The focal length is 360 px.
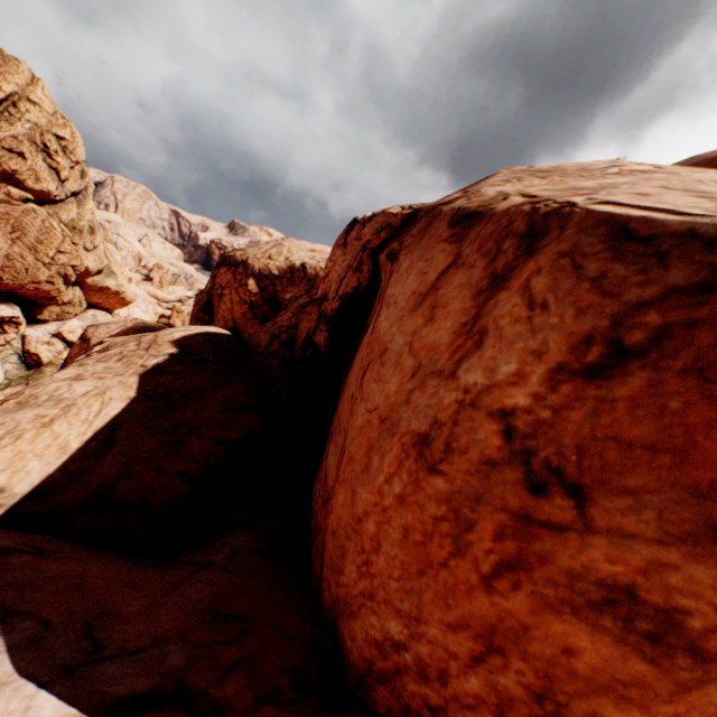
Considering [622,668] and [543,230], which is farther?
[543,230]

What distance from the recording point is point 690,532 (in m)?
2.99

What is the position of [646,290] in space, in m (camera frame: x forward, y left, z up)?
(3.18, -2.56, 0.60)

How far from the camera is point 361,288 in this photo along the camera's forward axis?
1185cm

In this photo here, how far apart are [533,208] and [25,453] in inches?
521

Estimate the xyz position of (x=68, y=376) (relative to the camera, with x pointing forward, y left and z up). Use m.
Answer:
(13.39, 10.82, -0.69)

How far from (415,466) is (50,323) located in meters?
56.5

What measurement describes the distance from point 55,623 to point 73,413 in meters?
7.64

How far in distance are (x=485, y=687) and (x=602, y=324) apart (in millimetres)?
4217

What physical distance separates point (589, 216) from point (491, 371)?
1.97 meters

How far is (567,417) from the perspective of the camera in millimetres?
3512

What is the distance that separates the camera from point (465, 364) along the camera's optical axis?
4.54m

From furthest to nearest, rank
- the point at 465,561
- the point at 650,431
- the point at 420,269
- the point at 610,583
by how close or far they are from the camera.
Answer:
the point at 420,269 → the point at 465,561 → the point at 610,583 → the point at 650,431

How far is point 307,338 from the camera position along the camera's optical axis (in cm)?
1566

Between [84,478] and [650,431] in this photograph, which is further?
[84,478]

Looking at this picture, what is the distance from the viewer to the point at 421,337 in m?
6.05

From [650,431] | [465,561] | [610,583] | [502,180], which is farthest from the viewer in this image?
[502,180]

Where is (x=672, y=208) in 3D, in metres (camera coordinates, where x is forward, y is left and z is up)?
(3.73, -3.27, 1.55)

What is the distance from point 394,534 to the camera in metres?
5.00

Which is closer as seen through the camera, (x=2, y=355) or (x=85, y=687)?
(x=85, y=687)

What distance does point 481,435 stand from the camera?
4.14 meters

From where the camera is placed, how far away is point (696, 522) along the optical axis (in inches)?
117

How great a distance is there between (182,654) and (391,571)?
333cm
